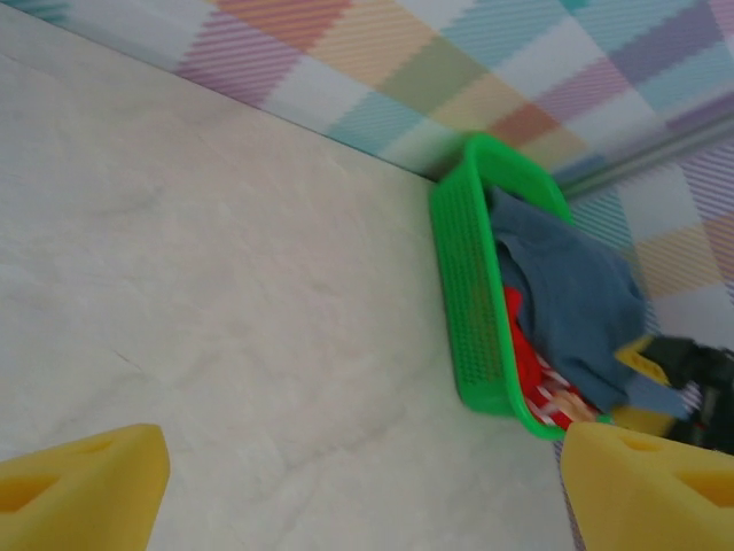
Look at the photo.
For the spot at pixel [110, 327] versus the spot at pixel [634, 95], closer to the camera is the spot at pixel [110, 327].
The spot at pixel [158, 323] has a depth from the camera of thirty-three centimetres.
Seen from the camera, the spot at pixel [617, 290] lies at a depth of fifty-two centimetres.
